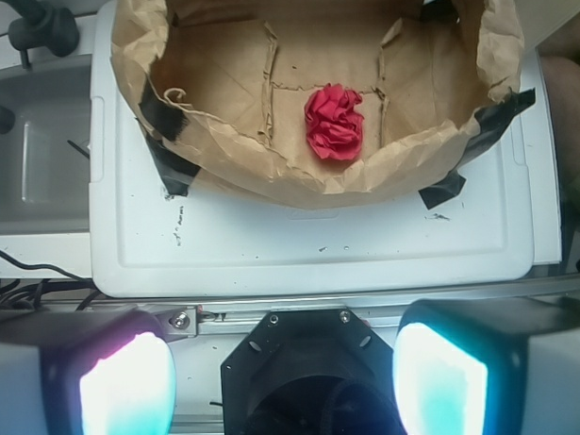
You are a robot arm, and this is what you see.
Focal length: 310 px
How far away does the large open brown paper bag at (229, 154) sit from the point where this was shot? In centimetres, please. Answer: 16.7
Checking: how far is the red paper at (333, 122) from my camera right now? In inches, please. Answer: 9.8
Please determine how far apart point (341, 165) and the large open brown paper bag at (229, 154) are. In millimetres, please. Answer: 143
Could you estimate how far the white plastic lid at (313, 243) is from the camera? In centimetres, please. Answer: 28.5
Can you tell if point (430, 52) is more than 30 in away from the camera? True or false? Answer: False
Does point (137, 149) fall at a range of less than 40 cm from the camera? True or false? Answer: True
